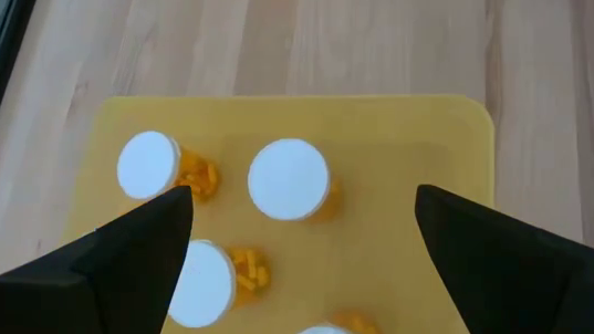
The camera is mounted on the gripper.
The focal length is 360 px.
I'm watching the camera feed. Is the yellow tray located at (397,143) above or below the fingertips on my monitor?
Above.
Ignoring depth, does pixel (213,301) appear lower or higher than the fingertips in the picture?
Lower.
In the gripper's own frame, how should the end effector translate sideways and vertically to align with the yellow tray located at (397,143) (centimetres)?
7.3 cm right, 2.9 cm down.
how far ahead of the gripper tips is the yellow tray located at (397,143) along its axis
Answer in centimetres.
13.1 cm.
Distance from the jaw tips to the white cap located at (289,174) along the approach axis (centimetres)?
7.8 cm.
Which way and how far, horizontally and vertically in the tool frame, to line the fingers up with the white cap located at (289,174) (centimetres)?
0.2 cm left, 2.7 cm down.
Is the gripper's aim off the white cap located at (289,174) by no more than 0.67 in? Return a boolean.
False
